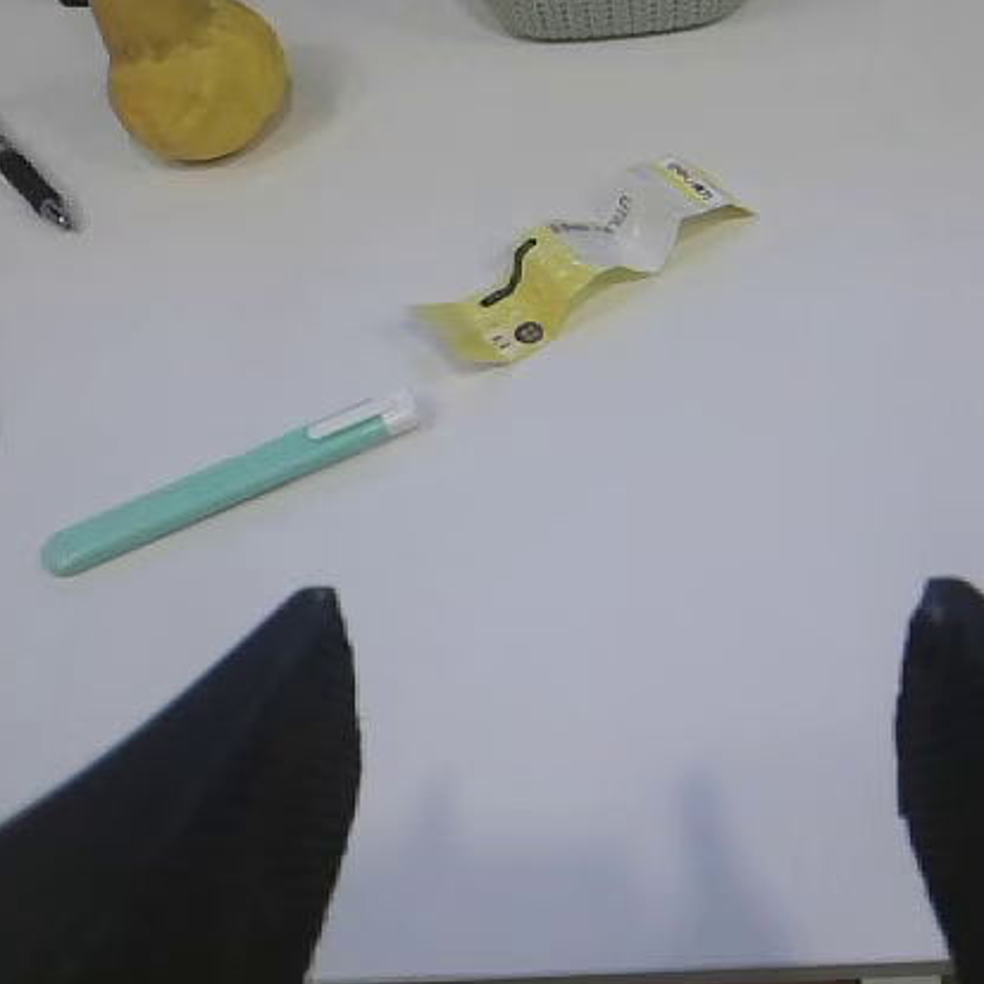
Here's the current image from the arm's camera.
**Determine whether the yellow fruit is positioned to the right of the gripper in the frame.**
nope

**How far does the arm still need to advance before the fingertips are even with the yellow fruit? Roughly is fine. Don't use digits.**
fifteen inches

